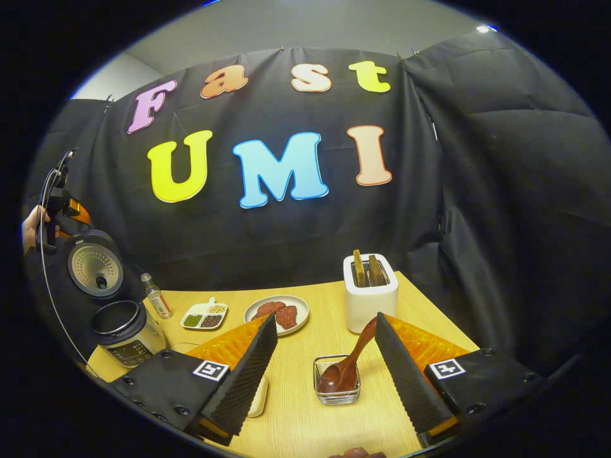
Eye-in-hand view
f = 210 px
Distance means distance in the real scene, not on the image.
I'm wondering how far point [192, 233] is from point [238, 315]. Tell me briefly. -> About 16.3 inches apart.
Is point [331, 187] farther from the camera than point [238, 315], or is it the other way around? Tell me briefly. -> Point [331, 187] lies farther out.
depth from camera for point [192, 233]
Tell me briefly. -> Estimated at 29.1 inches.
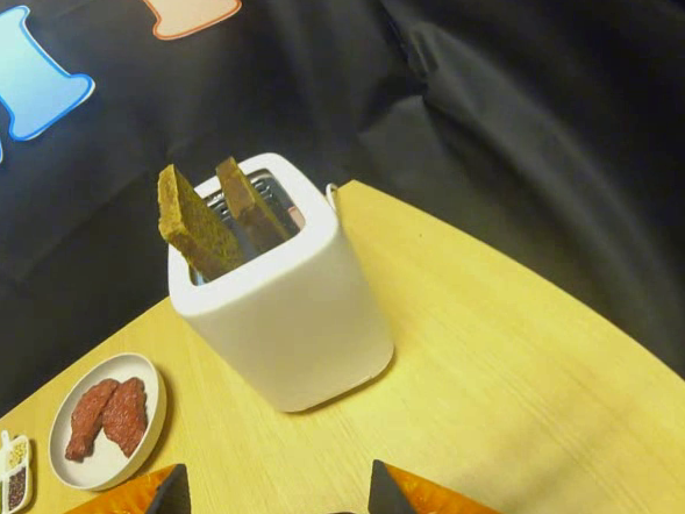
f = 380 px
I'm wondering how far point [513, 126] is from point [580, 194]. Tell me briefly. -> About 7.0 inches apart.
Is point [25, 352] farther from the camera than point [216, 468], or is it the other way around? Tell me briefly. -> Point [25, 352] lies farther out.
depth from camera for point [261, 123]
Tell me briefly. -> Estimated at 23.8 inches.
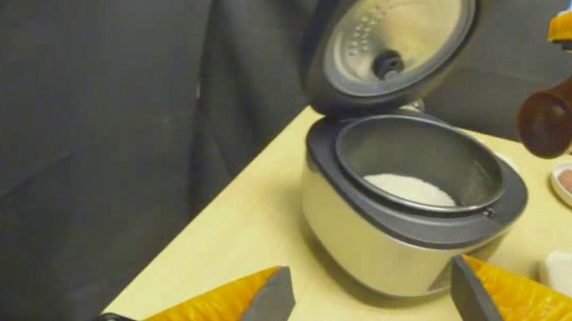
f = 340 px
I'm wondering how far point [175, 181] is from point [399, 108]. Tell me briefly. -> About 27.1 inches apart.
Is point [446, 236] farther from the camera than point [413, 84], or is it the other way around? Tell me briefly. -> Point [413, 84] lies farther out.
depth from camera for point [555, 132]
Tell me briefly. -> Estimated at 11.1 inches.
